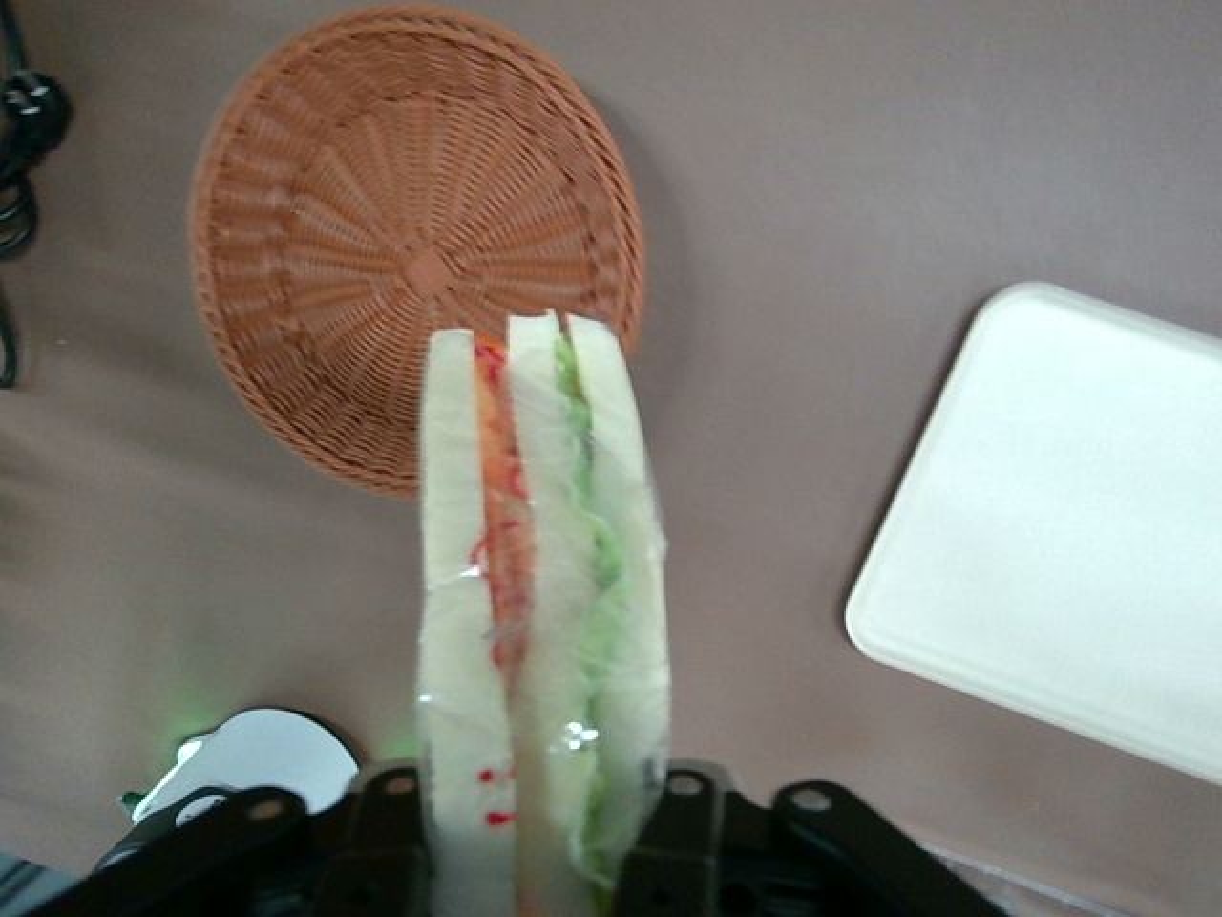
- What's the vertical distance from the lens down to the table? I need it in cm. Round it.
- It's 50 cm up.
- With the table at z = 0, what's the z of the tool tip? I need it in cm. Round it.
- The drop is 36 cm.
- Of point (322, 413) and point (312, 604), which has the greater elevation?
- It's point (322, 413).
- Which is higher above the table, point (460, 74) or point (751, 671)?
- It's point (460, 74).
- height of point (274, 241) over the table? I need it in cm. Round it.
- Its height is 2 cm.
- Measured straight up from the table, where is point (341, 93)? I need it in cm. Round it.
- It's 3 cm up.
